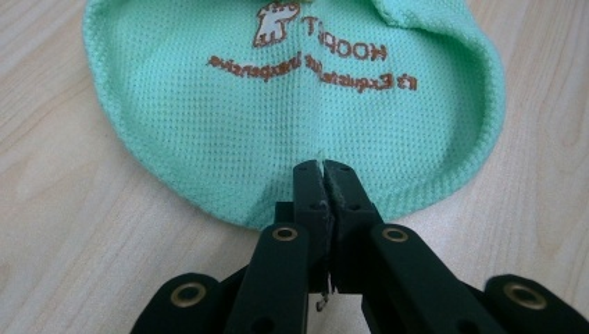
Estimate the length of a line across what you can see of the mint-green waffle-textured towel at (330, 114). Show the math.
Actual span ≈ 13.6 cm
Opposite edges: (107, 114), (502, 114)
Span in pixels = 502 − 107 = 395 px
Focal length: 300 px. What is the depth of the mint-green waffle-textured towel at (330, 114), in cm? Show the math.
Distance from the camera = focal length × actual span ÷ span in pixels = 300 × 13.6 ÷ 395 = 10.3 cm
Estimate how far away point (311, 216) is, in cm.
7.3
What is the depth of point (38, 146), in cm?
11.3
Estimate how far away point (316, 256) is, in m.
0.07
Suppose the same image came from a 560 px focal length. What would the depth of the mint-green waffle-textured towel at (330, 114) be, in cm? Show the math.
Distance from the camera = focal length × actual span ÷ span in pixels = 560 × 13.6 ÷ 395 = 19.3 cm
